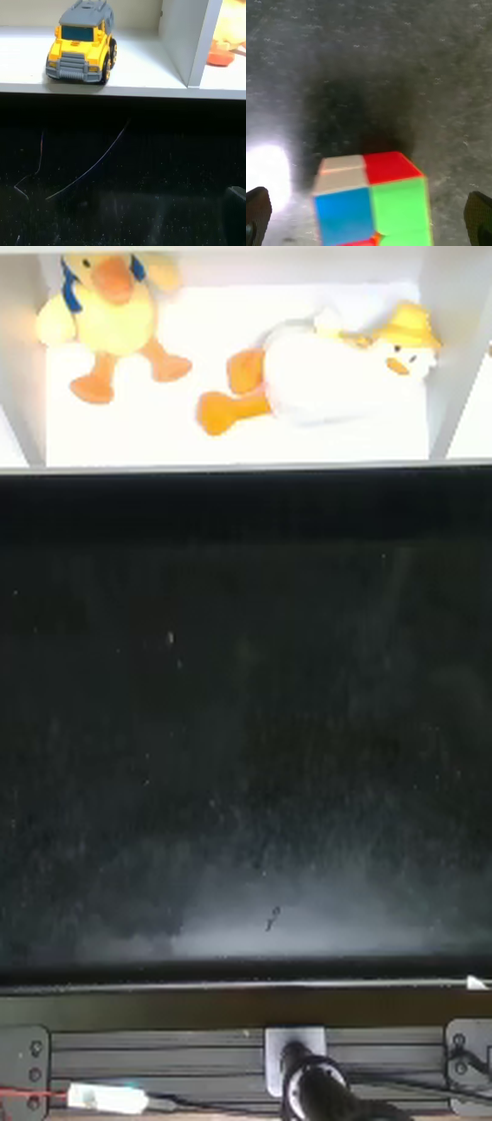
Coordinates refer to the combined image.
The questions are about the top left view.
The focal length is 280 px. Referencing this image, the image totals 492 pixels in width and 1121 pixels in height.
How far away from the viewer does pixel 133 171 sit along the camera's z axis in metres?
0.336

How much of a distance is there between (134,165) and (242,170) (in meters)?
0.125

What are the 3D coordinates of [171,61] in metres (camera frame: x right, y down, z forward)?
(0.058, -0.075, 0.362)

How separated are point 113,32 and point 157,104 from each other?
0.134 metres

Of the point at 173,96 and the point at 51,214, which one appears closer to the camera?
the point at 51,214

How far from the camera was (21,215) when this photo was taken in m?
0.264

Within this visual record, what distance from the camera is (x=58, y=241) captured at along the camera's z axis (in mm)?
249

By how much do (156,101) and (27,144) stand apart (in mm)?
228

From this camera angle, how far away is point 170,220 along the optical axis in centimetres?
28.6

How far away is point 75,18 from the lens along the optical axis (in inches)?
10.30

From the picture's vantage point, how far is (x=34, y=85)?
11.25 inches

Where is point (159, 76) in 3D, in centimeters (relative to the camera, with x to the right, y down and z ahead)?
(3.9, -5.2, 32.5)

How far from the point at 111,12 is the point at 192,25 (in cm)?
8.3

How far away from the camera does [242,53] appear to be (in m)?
0.395

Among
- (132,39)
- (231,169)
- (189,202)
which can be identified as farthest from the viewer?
(132,39)

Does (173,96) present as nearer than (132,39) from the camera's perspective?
Yes

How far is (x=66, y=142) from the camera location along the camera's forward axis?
14.41 inches
